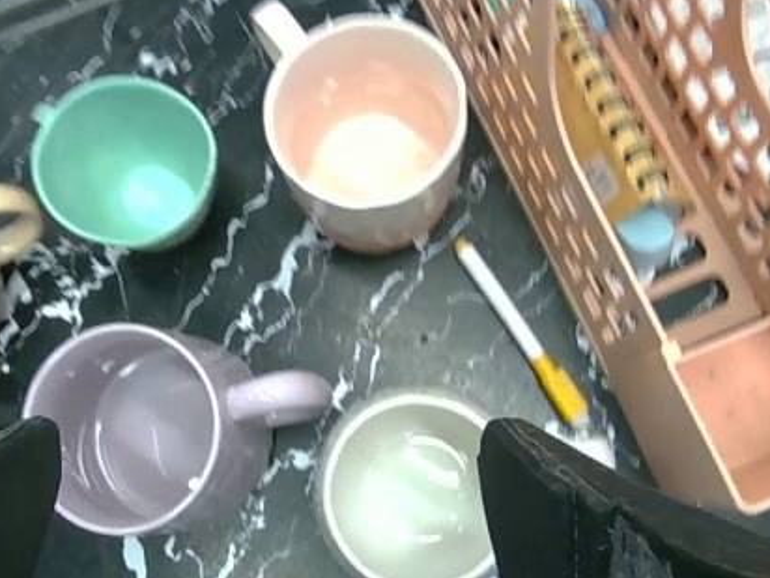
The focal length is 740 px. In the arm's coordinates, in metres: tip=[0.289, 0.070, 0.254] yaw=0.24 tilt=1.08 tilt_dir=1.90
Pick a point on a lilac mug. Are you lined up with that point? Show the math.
Lilac mug: at (165, 419)
Going straight down, the gripper lands at: (345, 460)
Offset right in the picture ~ -0.106 m
Offset up in the picture ~ 0.026 m
Picture right, in the arm's axes = (cos(yaw), sin(yaw)) = (cos(0.24), sin(0.24)) = (0.971, 0.238)
Picture up, in the arm's axes = (-sin(yaw), cos(yaw)) = (-0.238, 0.971)
Move = offset right * picture right + offset up * picture up = -0.106 * (0.971, 0.238) + 0.026 * (-0.238, 0.971) = (-0.109, 0.000) m
New position = tip + move = (0.289, 0.070) + (-0.109, 0.000) = (0.180, 0.070) m
Length of the move = sqrt((-0.109)**2 + 0.000**2) = 0.109 m
Lined up (within 0.02 m)? 0.109 >= 0.02, so no
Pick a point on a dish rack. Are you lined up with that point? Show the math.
Dish rack: at (763, 391)
Going straight down, the gripper lands at: (345, 460)
Offset right in the picture ~ 0.198 m
Offset up in the picture ~ 0.034 m
Picture right, in the arm's axes = (cos(yaw), sin(yaw)) = (cos(0.24), sin(0.24)) = (0.971, 0.238)
Picture up, in the arm's axes = (-sin(yaw), cos(yaw)) = (-0.238, 0.971)
Move = offset right * picture right + offset up * picture up = 0.198 * (0.971, 0.238) + 0.034 * (-0.238, 0.971) = (0.184, 0.080) m
New position = tip + move = (0.289, 0.070) + (0.184, 0.080) = (0.473, 0.150) m
Length of the move = sqrt(0.184**2 + 0.080**2) = 0.201 m
Lined up (within 0.02 m)? 0.201 >= 0.02, so no
